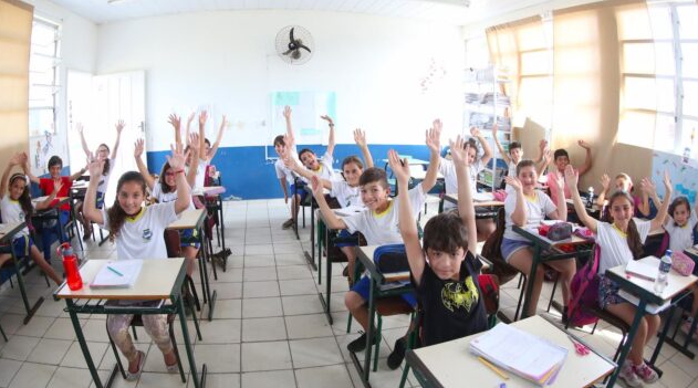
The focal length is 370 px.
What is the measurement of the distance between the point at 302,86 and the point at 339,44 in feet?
3.16

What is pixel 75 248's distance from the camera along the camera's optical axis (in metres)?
4.49

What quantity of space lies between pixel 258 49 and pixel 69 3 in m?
2.61

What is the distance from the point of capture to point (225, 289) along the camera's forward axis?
11.5 ft

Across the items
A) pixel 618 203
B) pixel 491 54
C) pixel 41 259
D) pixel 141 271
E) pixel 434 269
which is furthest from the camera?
pixel 491 54

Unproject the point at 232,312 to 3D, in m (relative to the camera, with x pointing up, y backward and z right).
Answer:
(-1.03, -3.11, -1.01)

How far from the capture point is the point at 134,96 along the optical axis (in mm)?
6146

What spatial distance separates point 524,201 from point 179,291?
2.62 meters

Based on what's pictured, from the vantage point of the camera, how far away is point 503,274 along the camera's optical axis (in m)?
3.18

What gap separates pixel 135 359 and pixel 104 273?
0.75 meters

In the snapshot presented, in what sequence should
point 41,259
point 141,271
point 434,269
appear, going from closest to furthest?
1. point 434,269
2. point 141,271
3. point 41,259

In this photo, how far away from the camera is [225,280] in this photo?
12.0ft

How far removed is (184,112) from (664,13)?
256 inches

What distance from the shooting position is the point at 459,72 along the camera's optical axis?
7295 mm

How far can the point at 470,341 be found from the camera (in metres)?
1.50

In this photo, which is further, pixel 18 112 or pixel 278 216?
pixel 278 216

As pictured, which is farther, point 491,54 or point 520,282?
point 491,54

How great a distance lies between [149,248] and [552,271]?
321 centimetres

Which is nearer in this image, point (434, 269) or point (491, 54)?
point (434, 269)

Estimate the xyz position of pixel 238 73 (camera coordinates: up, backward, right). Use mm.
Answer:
(2059, -6325, -1912)

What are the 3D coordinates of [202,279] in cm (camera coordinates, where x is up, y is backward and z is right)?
(-73, -304, -124)

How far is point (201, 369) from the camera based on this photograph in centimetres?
239

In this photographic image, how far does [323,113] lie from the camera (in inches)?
264
